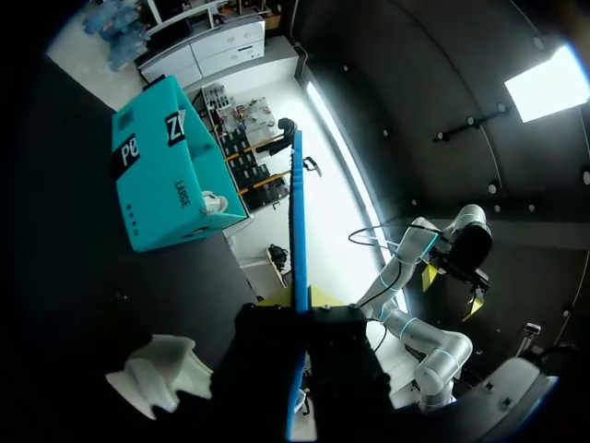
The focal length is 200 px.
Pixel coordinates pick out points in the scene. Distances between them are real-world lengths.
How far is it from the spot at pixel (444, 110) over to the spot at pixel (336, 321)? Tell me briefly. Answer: About 9.2 ft apart.
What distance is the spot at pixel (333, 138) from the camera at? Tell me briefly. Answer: Close to 10.8 ft.
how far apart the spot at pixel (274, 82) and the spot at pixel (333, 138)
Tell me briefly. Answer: Approximately 5.5 ft.
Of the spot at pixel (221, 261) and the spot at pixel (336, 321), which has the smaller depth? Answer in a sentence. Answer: The spot at pixel (336, 321) is closer to the camera.
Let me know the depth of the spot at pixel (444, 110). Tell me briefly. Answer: Depth: 5.5 ft.
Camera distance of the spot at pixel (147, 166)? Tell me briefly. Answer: 0.7 ft.
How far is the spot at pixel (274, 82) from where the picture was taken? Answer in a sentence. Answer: I'd say 10.4 ft.
